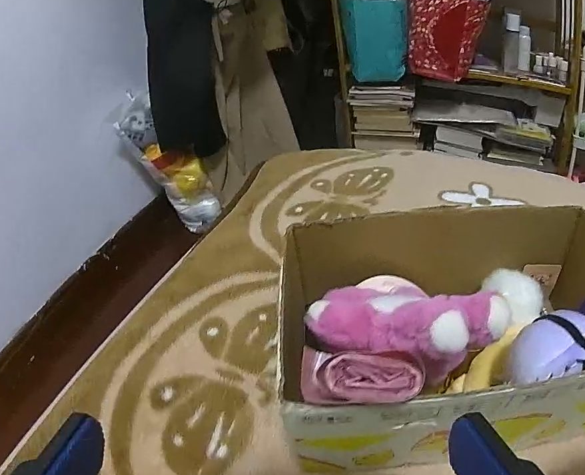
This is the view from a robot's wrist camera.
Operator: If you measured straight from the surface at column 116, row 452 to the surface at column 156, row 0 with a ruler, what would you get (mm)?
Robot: About 1067 millimeters
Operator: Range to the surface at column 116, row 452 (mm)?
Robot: About 285 millimeters
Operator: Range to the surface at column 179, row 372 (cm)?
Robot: About 34.8 centimeters
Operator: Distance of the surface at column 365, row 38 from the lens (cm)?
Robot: About 101.5 centimeters
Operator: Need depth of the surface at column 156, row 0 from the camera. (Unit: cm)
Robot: About 93.2 centimeters
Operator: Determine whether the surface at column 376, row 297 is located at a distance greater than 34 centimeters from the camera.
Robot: No
